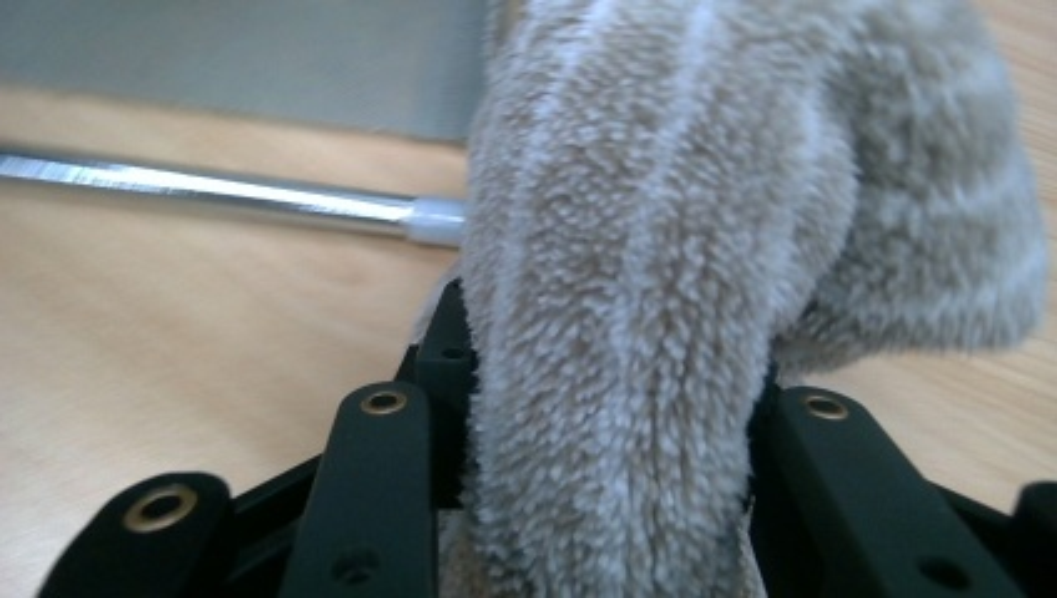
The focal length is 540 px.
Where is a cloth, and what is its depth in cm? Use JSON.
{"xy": [661, 250], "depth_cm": 6.7}
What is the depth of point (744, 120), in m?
0.07
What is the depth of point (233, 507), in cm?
6.1
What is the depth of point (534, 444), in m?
0.07
